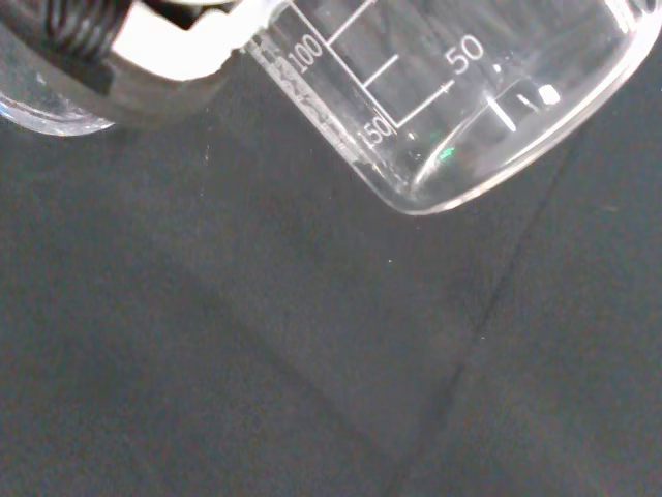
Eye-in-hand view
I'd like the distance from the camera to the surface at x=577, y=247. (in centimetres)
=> 36.6 cm
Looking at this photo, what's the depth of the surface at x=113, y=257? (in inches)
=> 9.2 in
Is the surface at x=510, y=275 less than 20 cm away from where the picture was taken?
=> nope
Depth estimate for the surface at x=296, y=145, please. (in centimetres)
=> 28.1 cm
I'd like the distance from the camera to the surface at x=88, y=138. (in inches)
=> 9.3 in
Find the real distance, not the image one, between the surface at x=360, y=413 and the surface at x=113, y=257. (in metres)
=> 0.123 m
